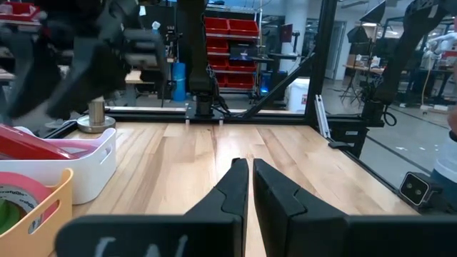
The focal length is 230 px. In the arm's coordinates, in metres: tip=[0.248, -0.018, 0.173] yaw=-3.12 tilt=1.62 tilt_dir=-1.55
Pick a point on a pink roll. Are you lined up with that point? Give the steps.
Pink roll: at (18, 193)
Where the gripper would land if lowered straight down: below the picture
Offset right in the picture ≈ -0.256 m
Offset up in the picture ≈ 0.139 m
Picture right, in the arm's axes = (cos(yaw), sin(yaw)) = (cos(-3.12), sin(-3.12)) = (-1.000, -0.022)
Picture up, in the arm's axes = (-sin(yaw), cos(yaw)) = (0.022, -1.000)
Move = offset right × picture right + offset up × picture up = -0.256 × (-1.000, -0.022) + 0.139 × (0.022, -1.000) = (0.259, -0.133) m
Target = tip + move = (0.248, -0.018) + (0.259, -0.133) = (0.507, -0.151) m
Length of the move = √(0.259² + (-0.133)²) = 0.291 m
Lined up (within 0.02 m)? 0.291 ≥ 0.02, so no
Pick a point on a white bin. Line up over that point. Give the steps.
White bin: at (93, 168)
Where the gripper would land if lowered straight down: below the picture
Offset right in the picture ≈ -0.218 m
Offset up in the picture ≈ 0.226 m
Picture right, in the arm's axes = (cos(yaw), sin(yaw)) = (cos(-3.12), sin(-3.12)) = (-1.000, -0.022)
Picture up, in the arm's axes = (-sin(yaw), cos(yaw)) = (0.022, -1.000)
Move = offset right × picture right + offset up × picture up = -0.218 × (-1.000, -0.022) + 0.226 × (0.022, -1.000) = (0.223, -0.221) m
Target = tip + move = (0.248, -0.018) + (0.223, -0.221) = (0.471, -0.239) m
Length of the move = √(0.223² + (-0.221)²) = 0.314 m
Lined up already (within 0.02 m)? 0.314 ≥ 0.02, so no
